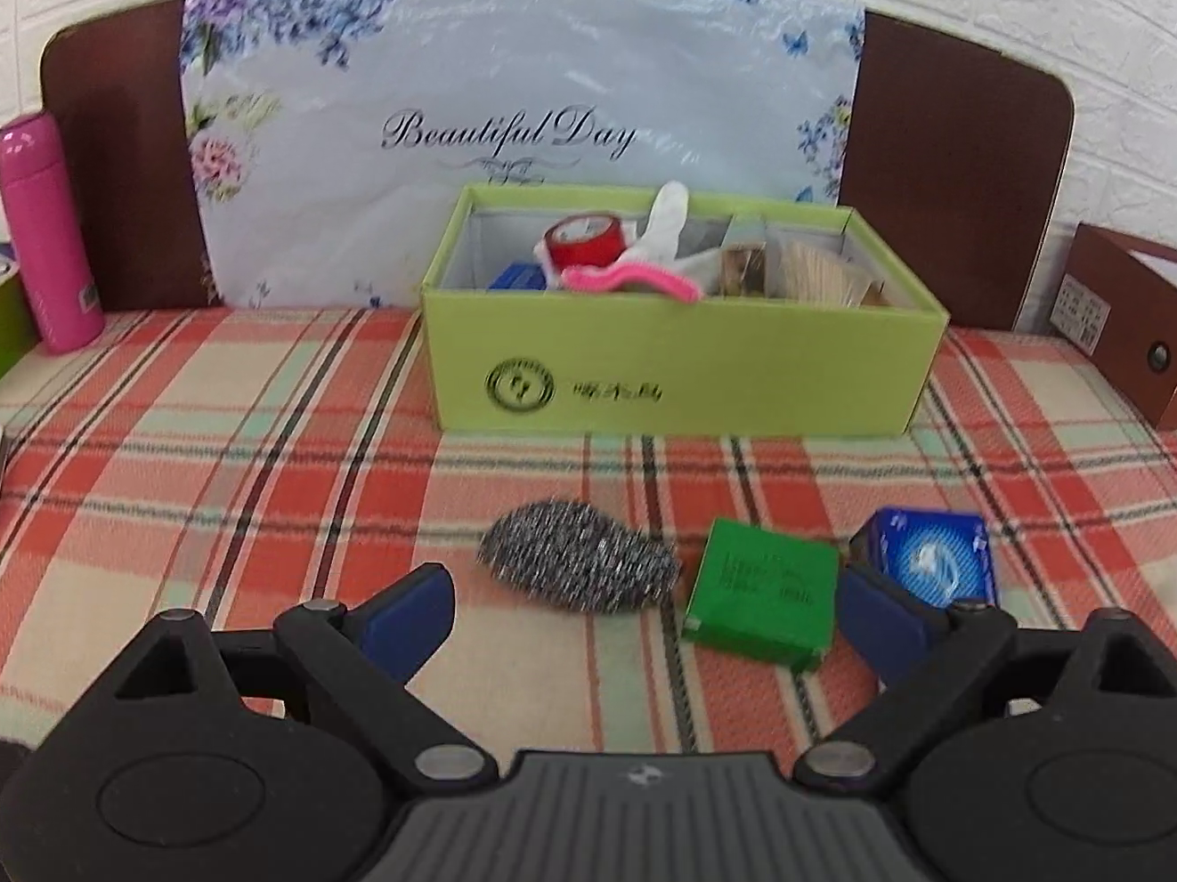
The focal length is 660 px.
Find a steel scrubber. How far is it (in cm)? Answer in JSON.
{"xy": [578, 563], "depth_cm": 25.3}
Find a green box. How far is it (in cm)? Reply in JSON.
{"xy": [684, 361], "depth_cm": 34.0}
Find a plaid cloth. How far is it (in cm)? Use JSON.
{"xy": [206, 429], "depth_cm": 33.2}
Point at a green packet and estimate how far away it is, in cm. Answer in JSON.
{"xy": [763, 590], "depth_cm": 26.7}
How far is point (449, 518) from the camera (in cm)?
30.7
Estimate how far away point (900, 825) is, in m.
0.050
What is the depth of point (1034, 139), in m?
0.447
